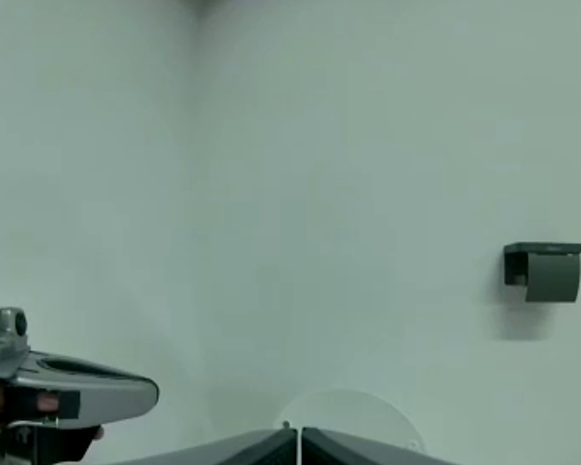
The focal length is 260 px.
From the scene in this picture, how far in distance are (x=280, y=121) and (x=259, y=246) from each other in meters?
0.430

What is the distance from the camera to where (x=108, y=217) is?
74.2cm

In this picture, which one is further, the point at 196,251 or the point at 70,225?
the point at 196,251

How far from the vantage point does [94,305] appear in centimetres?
63.7

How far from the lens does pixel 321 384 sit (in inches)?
27.08

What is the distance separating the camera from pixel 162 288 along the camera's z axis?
34.16 inches

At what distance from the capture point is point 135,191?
85.0cm

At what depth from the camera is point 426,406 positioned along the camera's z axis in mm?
536

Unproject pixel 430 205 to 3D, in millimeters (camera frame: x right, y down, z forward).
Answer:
(362, -85, 635)

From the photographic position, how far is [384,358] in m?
0.619

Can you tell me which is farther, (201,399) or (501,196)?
(201,399)

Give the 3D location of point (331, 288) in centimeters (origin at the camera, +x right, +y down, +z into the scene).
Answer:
(11.9, 16.0, 72.3)

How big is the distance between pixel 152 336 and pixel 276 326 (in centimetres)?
44.1

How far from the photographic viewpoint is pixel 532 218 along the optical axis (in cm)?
50.9

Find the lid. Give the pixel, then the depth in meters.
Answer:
[360,409], 0.374 meters

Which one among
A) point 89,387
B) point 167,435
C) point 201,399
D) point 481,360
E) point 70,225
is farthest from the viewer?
point 201,399

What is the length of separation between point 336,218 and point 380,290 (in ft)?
0.789

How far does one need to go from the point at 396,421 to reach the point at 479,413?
0.381 metres

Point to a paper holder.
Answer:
(546, 268)
